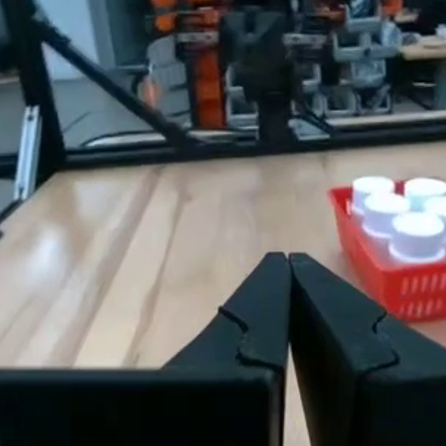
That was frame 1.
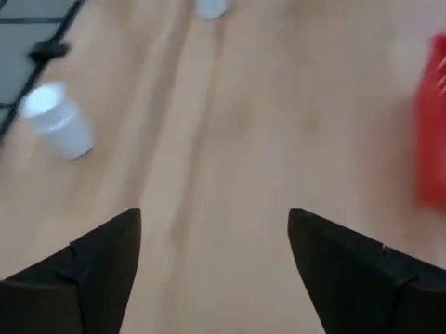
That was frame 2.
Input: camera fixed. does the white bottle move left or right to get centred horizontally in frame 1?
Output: Left.
